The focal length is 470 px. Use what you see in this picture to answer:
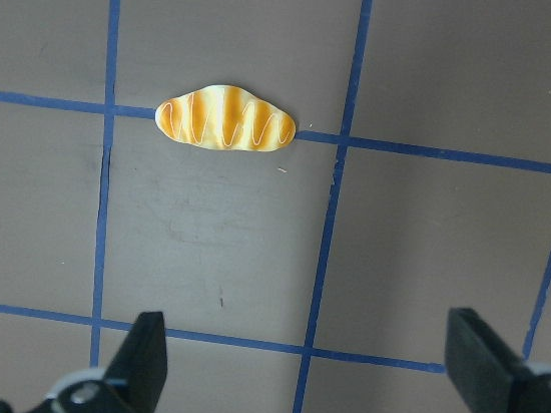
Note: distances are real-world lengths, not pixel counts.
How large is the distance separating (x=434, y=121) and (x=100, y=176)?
34.2 cm

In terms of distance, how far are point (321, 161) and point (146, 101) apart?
0.18 meters

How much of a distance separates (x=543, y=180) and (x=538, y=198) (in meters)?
0.02

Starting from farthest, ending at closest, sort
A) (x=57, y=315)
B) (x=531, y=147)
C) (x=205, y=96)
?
(x=57, y=315) → (x=531, y=147) → (x=205, y=96)

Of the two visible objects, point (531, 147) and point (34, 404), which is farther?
point (34, 404)

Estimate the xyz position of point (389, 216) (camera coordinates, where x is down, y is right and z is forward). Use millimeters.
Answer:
(10, 118, 486)

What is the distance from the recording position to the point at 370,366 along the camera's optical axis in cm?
52.5

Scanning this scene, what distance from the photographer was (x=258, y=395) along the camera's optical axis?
537 millimetres

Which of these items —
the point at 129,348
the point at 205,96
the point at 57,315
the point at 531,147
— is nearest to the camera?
the point at 129,348

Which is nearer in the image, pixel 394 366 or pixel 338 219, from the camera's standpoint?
pixel 338 219

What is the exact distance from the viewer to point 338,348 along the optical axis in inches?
20.54

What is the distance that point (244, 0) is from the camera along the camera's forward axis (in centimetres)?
44.2

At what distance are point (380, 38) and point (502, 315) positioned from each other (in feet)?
1.05

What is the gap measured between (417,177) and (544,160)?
12.7 cm

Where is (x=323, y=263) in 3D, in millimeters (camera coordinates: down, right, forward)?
(60, 51, 499)

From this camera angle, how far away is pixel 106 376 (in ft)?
0.35

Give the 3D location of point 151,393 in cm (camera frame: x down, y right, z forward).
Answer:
(5.1, -3.3, 12.6)

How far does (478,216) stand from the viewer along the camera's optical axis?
484 millimetres

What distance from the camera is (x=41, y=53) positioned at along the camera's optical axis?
457mm

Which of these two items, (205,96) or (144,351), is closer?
(144,351)

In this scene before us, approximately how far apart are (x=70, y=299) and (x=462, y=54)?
0.48 meters

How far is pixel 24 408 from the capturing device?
1.799 feet

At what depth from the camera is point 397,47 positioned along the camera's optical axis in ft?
1.47
